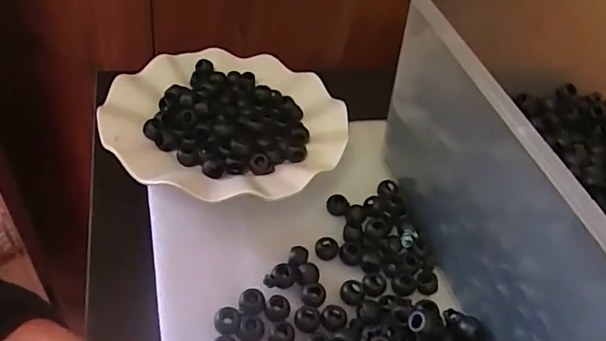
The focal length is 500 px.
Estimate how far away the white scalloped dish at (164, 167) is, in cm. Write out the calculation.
Opposite edges: (97, 125), (348, 125)
Actual span ≈ 19.6 cm
Apparent span = 348 - 97 = 251 px
Depth = focal length * actual span / apparent span = 500 * 19.6 / 251 = 39.0 cm
